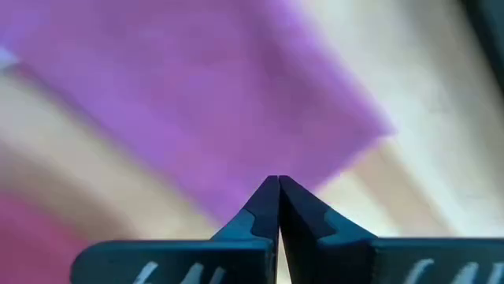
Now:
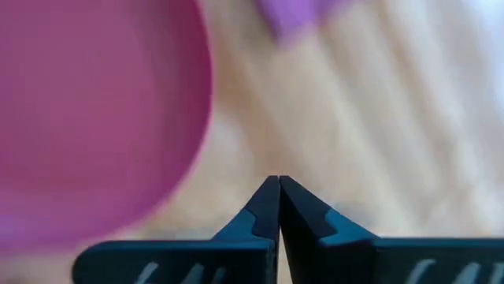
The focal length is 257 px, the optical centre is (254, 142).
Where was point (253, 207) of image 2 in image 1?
on the gripper
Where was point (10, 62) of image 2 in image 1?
out of view
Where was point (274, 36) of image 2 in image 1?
hidden
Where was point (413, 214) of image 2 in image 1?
out of view
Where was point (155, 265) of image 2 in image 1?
on the gripper
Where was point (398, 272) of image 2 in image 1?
on the gripper
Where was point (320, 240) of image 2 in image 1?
on the gripper
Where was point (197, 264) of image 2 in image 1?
on the gripper
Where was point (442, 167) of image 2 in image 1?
out of view
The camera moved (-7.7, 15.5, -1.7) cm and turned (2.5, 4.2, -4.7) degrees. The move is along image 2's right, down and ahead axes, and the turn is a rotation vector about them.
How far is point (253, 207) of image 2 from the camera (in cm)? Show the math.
In image 1: it moves with the camera, so can't triangulate
Depth by eye ~ 7.6 cm
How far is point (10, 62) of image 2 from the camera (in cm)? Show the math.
In image 1: out of view, so can't triangulate
Depth by eye ~ 16.6 cm
